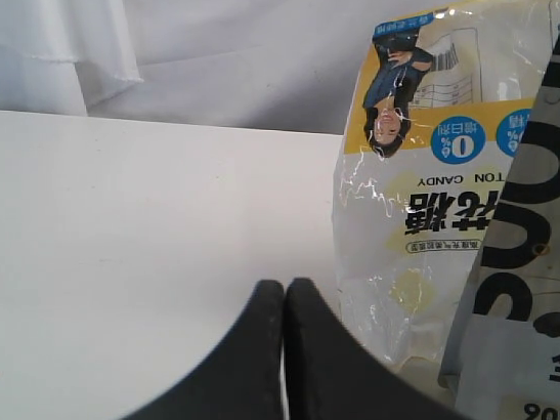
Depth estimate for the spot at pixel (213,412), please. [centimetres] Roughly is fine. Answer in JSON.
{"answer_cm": 6}
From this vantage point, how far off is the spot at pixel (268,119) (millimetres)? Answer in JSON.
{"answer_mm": 707}
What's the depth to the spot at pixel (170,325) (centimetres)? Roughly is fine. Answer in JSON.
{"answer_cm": 36}
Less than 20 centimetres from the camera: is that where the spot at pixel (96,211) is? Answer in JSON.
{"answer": false}
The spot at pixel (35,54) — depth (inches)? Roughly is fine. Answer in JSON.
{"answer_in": 25}
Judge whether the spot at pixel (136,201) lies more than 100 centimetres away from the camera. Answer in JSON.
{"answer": false}
